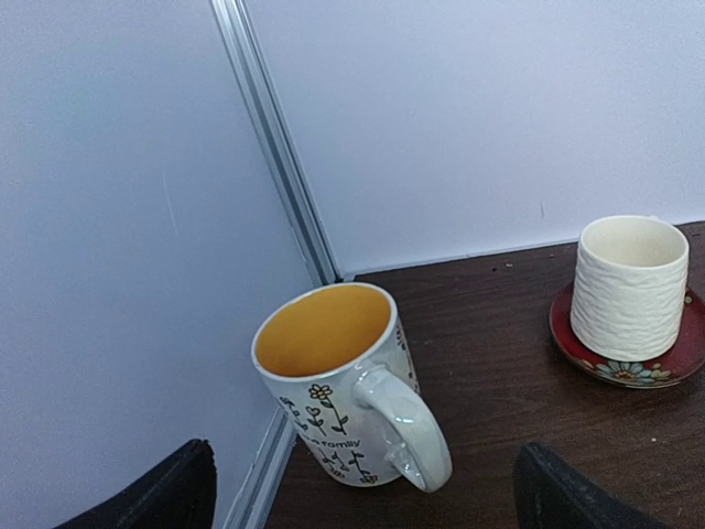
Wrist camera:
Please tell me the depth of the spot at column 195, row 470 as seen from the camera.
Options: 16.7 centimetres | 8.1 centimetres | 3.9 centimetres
8.1 centimetres
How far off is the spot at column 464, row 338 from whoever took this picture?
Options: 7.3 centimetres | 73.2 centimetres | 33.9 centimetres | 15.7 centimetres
33.9 centimetres
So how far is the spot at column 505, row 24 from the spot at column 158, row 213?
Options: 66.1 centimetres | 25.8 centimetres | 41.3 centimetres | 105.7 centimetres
41.3 centimetres
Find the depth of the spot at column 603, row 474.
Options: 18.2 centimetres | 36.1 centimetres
18.2 centimetres
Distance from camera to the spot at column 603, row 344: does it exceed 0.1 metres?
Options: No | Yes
Yes
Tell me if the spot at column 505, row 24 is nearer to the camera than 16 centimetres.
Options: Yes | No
No
